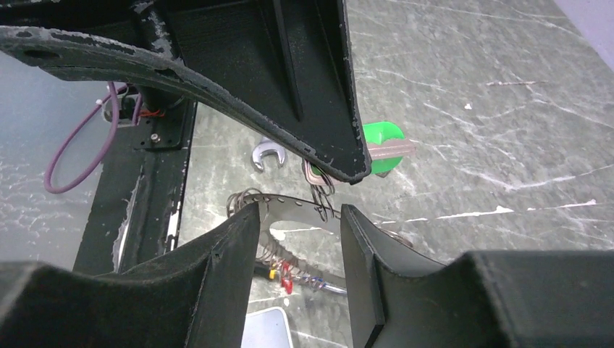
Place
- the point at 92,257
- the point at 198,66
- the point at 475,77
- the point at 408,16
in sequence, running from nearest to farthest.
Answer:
the point at 198,66
the point at 92,257
the point at 475,77
the point at 408,16

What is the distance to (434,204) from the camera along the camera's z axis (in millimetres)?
412

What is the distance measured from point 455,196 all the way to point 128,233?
0.427m

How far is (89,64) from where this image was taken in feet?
0.323

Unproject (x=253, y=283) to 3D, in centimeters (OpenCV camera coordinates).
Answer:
(-6.9, 12.8, 36.5)

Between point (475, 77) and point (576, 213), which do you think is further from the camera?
point (475, 77)

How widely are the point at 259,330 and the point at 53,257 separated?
27.7cm

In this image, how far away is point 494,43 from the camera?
57.4 centimetres

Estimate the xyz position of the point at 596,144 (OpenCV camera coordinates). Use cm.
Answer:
(41.6, -4.1, 45.5)

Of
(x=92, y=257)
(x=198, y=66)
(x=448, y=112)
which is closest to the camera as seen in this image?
(x=198, y=66)

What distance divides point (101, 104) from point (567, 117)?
740 mm

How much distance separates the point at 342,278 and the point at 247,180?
183 mm

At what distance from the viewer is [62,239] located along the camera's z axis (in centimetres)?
39.3

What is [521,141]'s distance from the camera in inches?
18.10

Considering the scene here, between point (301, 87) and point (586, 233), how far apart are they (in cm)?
45.1

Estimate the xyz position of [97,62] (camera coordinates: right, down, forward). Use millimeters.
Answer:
(-66, -34, 96)

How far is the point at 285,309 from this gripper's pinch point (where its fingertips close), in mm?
242

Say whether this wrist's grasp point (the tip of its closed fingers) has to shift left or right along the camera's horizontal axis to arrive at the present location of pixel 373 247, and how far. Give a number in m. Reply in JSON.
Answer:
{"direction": "right", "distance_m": 0.023}

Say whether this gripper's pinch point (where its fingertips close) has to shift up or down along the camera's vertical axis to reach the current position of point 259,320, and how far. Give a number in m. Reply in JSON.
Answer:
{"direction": "down", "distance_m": 0.135}

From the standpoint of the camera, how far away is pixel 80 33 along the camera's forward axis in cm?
8.3

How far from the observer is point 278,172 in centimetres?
44.1

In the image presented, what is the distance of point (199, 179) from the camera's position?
0.438 m

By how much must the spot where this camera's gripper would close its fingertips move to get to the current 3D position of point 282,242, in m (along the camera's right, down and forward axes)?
(-0.031, 0.068, 0.241)

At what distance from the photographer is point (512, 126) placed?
18.70 inches

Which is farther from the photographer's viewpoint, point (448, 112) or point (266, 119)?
point (448, 112)

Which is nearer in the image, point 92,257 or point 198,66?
point 198,66

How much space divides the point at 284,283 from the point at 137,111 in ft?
1.166
